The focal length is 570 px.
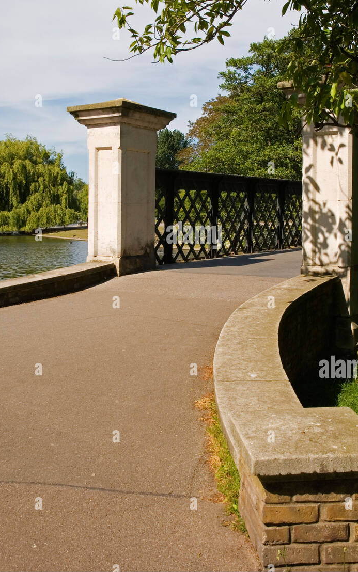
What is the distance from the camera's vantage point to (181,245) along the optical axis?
1156cm

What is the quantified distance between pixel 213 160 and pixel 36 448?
27563mm

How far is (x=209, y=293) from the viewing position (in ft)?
26.2

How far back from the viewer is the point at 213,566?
7.73 ft

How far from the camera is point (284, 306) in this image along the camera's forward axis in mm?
5525

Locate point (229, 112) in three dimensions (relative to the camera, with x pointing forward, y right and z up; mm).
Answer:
(30720, 2758, 9452)

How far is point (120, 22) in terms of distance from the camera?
5.95m

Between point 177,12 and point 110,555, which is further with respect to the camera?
point 177,12

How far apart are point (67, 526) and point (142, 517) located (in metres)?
0.33

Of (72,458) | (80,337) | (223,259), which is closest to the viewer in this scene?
(72,458)

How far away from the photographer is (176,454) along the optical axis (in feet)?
10.7

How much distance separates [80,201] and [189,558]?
27.3 meters

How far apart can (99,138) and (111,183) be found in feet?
2.47

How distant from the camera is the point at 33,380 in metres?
4.44

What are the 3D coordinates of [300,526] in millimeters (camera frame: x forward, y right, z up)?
(2362, 495, -979)

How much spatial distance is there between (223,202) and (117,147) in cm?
462

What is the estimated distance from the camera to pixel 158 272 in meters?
9.61

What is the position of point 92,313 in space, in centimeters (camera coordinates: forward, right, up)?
(672, -100, -32)

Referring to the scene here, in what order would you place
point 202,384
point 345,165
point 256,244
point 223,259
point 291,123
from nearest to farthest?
point 202,384, point 345,165, point 223,259, point 256,244, point 291,123

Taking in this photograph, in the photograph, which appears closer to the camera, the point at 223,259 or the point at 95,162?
the point at 95,162

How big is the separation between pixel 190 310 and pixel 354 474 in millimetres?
4634

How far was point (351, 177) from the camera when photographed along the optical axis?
7265 millimetres

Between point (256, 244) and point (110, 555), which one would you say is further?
point (256, 244)
